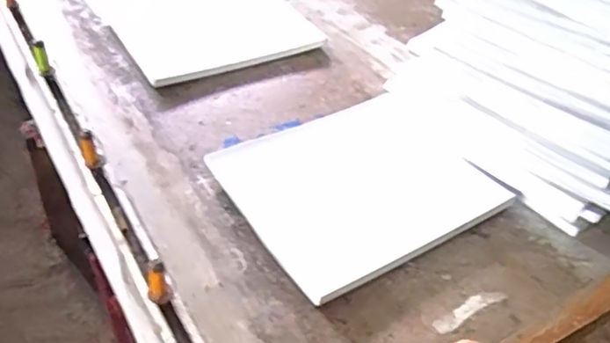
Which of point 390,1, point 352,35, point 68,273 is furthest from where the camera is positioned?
point 68,273

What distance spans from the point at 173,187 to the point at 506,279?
0.369 metres

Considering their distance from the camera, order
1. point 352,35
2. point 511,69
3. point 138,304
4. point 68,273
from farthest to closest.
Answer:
1. point 68,273
2. point 352,35
3. point 511,69
4. point 138,304

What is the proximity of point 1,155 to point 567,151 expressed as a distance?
5.676 ft

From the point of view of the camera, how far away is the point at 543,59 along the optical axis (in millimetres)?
601

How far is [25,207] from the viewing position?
174.7cm

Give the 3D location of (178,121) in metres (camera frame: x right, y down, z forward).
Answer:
(-0.158, -0.062, 0.744)

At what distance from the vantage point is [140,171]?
2.233 feet

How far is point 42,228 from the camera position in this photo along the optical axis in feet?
5.599

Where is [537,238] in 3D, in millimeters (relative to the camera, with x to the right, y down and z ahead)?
(253, 73, 644)

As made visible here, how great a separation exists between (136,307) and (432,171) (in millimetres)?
365

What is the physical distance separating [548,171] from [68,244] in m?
1.334

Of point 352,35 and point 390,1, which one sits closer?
point 352,35

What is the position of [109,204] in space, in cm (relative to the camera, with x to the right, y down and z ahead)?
(-19.6, 3.3, 59.2)

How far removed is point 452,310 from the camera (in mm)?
570

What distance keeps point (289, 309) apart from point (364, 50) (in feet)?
1.601

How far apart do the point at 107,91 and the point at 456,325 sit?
0.525m

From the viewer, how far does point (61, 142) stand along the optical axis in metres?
0.675

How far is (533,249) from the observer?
0.633 metres

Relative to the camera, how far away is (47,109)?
0.709m

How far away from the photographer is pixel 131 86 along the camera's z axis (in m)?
0.802

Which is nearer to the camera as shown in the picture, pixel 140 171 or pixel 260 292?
pixel 260 292

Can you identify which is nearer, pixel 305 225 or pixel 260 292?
pixel 260 292
